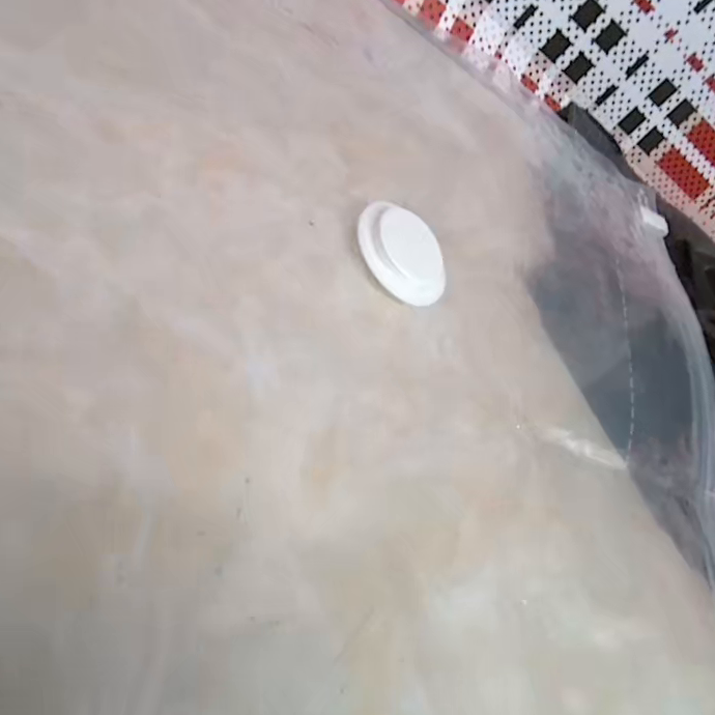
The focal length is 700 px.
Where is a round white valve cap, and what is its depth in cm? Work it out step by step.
Location: (399, 246)
Edges: (375, 202), (430, 304)
Size in the image = √((430 - 375)² + (304 - 202)²) = 116 px
Actual size ≈ 5.7 cm
Depth = focal length · actual size / size in the image = 700 · 5.7 / 116 = 34.4 cm
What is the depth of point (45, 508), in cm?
19.4
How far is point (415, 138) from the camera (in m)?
0.427
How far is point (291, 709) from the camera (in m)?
0.218
